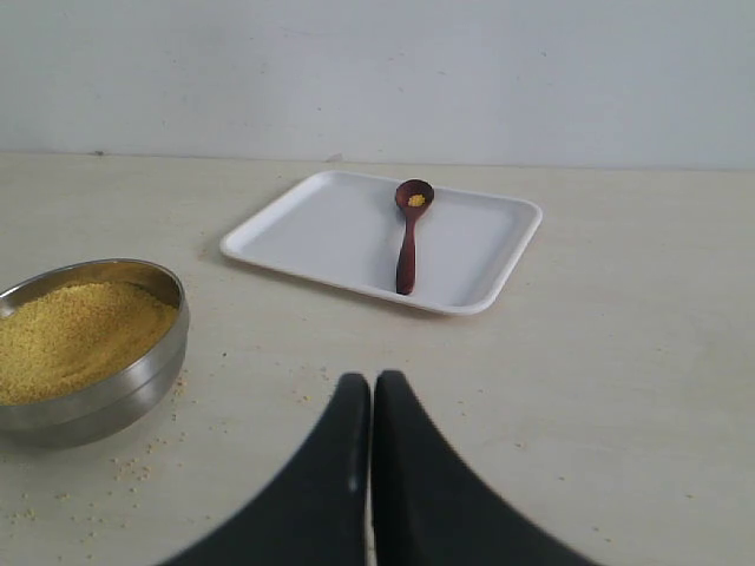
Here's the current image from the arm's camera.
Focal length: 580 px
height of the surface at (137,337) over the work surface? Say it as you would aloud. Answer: Forty-four millimetres.
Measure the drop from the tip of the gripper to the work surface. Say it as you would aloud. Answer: One hundred eighty-seven millimetres.
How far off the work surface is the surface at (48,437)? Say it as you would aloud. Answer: Thirty-three millimetres.
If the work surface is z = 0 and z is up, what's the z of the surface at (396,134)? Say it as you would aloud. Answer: Thirty-six millimetres.
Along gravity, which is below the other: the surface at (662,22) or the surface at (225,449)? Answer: The surface at (225,449).
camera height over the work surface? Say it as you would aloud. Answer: Two hundred seventy-nine millimetres.
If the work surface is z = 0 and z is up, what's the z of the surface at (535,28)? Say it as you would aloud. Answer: One hundred forty-nine millimetres.
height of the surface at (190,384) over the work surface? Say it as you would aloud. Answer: Zero millimetres.
